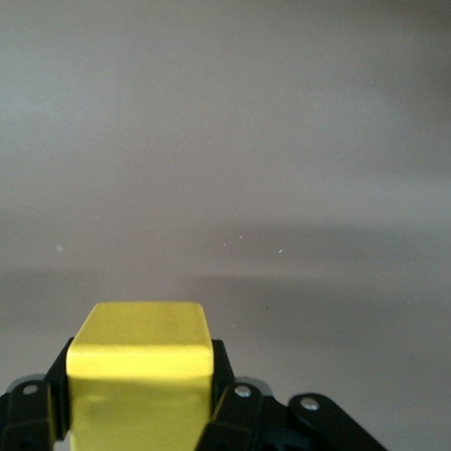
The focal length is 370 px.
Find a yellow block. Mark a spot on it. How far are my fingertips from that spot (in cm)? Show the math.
Where the fingertips would meet: at (148, 359), depth ≈ 16.4 cm
Yellow block: at (139, 364), depth ≈ 12.7 cm
Forward = object depth − fingertip depth = 12.7 − 16.4 = -3.7 cm
Right of the fingertips ≈ -0.1 cm
Down from the fingertips ≈ -1.2 cm
Total distance = √(forward² + right² + down²) = √((-3.7)² + (-0.1)² + (-1.2)²) = 3.9 cm
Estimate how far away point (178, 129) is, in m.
0.291
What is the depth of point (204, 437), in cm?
8.8
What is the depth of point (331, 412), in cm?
10.2
